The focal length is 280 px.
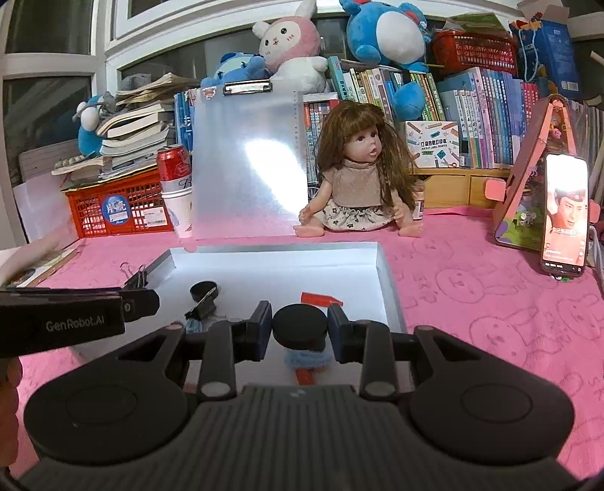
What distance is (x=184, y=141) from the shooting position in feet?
1.800

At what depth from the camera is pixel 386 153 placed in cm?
45.6

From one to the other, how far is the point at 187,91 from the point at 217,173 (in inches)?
7.74

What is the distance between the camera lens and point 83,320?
0.094 meters

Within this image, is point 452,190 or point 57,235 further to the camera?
point 57,235

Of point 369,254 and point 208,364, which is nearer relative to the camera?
point 208,364

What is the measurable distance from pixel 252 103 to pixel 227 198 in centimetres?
20.0

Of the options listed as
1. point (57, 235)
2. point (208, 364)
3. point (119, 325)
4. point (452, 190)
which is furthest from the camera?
point (57, 235)

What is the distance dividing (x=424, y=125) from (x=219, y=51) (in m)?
0.621

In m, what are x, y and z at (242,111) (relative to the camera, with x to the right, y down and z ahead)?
(-0.112, -0.261, 0.521)

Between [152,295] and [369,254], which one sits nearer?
[152,295]

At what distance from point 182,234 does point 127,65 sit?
2.227 ft

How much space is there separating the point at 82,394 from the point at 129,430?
1.8 cm

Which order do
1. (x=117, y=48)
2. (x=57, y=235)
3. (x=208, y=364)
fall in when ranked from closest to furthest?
(x=208, y=364) → (x=57, y=235) → (x=117, y=48)

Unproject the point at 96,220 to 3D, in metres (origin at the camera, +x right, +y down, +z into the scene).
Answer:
(-0.549, -0.054, 0.624)

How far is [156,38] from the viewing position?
0.632 meters

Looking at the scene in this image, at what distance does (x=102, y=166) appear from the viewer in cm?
55.0

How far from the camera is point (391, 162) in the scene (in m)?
0.457

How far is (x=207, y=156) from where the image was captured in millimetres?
524

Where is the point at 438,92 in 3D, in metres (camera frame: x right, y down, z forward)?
(0.330, -0.350, 0.540)

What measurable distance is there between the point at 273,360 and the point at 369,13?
662 millimetres

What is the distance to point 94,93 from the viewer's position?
0.666m

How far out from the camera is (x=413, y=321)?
10.10 inches
